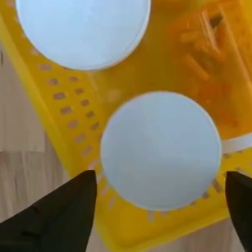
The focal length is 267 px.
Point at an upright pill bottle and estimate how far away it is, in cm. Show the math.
Position in the image: (159, 149)
Endpoints: (100, 151), (221, 151)
Size in pixels = 221 − 100 = 121 px
Physical size ≈ 4.4 cm
Depth = focal length × physical size / size in pixels = 267 × 4.4 / 121 = 9.7 cm
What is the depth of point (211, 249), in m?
0.18
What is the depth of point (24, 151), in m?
0.17
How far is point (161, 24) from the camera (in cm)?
15.1
